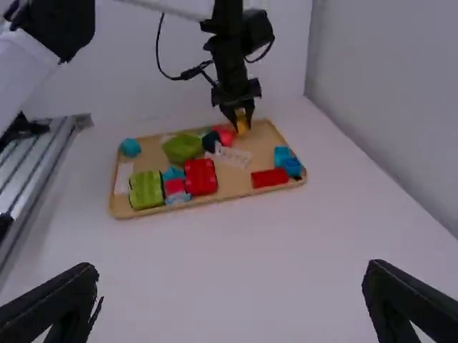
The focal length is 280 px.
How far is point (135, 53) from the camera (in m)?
0.70
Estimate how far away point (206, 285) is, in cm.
38.1
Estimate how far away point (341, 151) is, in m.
0.61
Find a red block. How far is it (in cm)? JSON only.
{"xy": [275, 176], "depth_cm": 52.5}
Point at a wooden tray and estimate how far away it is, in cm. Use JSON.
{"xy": [262, 138], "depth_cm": 66.5}
